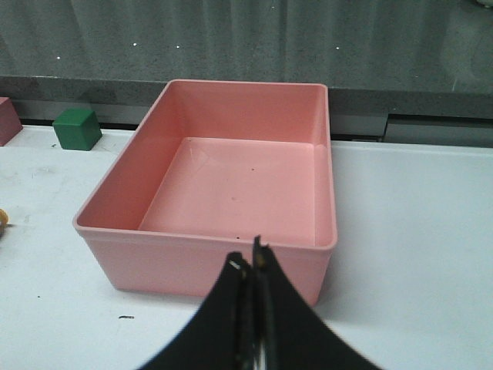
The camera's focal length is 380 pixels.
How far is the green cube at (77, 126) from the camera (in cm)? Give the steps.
True size ≈ 6.7 cm
Opposite edges: (77, 109), (77, 149)
Size in the image = 149 − 109 = 40 px
Distance = focal length × true size ÷ size in the image = 380 × 6.7 ÷ 40 = 63.6 cm
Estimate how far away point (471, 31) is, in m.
0.717
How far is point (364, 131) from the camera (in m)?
0.624
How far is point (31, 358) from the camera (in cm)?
35.9
